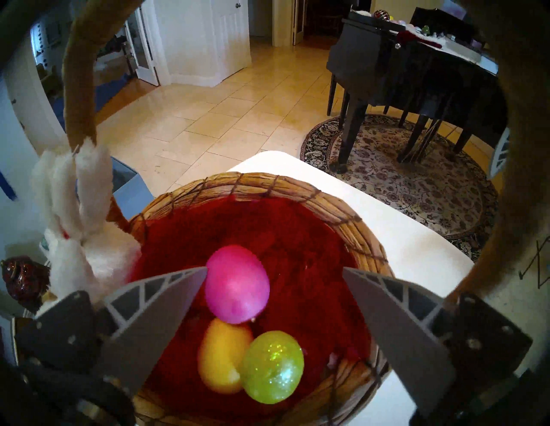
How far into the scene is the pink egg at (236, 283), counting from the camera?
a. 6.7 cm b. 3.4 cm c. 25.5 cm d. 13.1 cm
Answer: d.
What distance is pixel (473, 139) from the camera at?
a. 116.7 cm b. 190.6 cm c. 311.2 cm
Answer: b.
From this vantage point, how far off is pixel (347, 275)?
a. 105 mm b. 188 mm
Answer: a.
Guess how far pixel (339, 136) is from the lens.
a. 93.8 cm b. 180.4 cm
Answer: b.
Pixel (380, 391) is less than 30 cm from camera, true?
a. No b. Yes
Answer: b.
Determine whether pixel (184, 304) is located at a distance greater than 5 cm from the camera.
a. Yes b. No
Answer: a.
